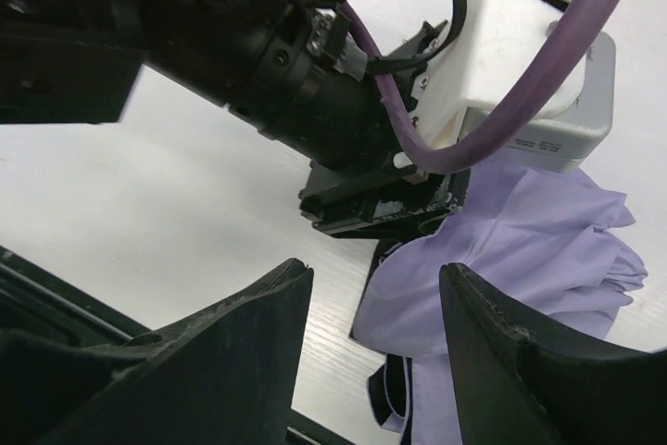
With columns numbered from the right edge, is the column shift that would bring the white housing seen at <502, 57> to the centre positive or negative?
positive

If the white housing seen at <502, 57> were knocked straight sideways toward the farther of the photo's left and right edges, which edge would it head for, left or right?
left

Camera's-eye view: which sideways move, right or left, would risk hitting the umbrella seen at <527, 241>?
right

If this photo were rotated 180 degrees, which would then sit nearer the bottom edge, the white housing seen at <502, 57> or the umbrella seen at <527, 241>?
the white housing

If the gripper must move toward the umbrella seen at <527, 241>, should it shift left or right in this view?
right

